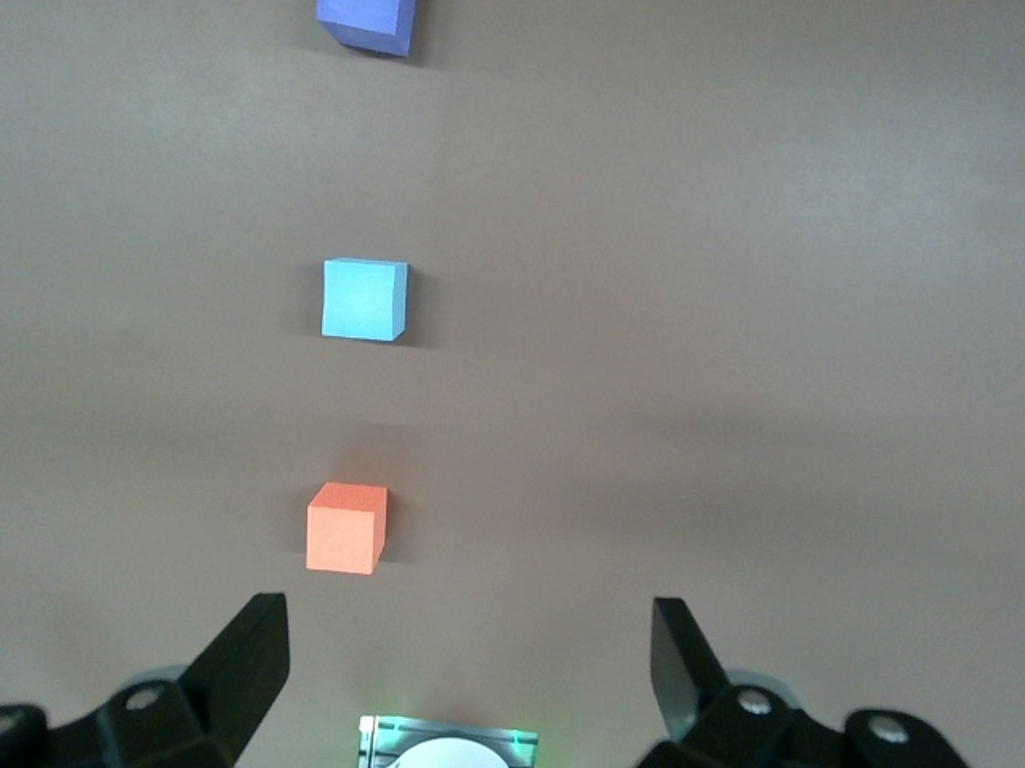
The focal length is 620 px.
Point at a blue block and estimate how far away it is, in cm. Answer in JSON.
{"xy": [365, 300], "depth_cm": 50.5}
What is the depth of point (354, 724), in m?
0.68
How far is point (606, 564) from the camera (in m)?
0.64
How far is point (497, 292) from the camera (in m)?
0.57
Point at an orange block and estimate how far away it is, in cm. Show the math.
Pixel: (346, 528)
Endpoints: (342, 571), (350, 483)
Apparent size = sqrt((350 - 342)^2 + (571 - 483)^2) = 88 px
Physical size ≈ 8.3 cm
Distance = focal length * physical size / apparent size = 620 * 8.3 / 88 = 58.5 cm
